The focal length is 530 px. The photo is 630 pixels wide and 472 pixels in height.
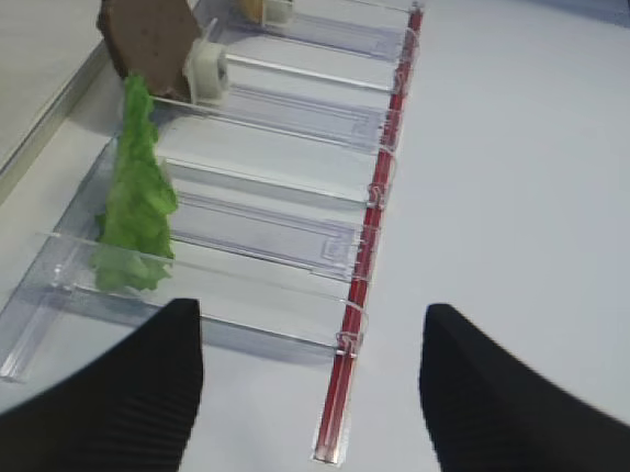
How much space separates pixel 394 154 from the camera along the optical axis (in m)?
0.383

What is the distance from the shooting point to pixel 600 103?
0.428 metres

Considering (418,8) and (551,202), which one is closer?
(551,202)

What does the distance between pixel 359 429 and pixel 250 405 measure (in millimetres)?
56

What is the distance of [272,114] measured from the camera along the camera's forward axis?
1.306ft

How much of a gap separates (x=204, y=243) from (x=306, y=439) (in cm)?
13.1

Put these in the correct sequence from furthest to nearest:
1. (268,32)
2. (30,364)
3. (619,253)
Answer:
1. (268,32)
2. (619,253)
3. (30,364)

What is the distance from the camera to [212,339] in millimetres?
296

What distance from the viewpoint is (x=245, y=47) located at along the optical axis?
1.444 ft

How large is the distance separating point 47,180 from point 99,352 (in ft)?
0.427

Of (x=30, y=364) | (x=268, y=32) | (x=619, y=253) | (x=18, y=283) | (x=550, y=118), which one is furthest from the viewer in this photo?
(x=268, y=32)

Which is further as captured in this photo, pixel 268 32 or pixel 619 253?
pixel 268 32

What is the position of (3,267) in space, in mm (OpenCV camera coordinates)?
(-179, 18, 313)

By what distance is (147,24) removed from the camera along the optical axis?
1.141 feet

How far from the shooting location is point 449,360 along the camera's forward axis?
0.334 ft

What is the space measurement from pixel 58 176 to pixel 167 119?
83mm

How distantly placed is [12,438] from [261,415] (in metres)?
0.221

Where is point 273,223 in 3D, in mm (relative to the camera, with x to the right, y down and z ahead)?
(-26, -8, 343)

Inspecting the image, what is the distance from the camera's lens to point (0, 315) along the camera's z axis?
29.5cm

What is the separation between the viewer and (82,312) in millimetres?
300

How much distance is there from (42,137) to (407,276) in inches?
10.22

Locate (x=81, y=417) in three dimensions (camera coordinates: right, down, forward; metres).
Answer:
(-0.030, 0.023, 0.071)
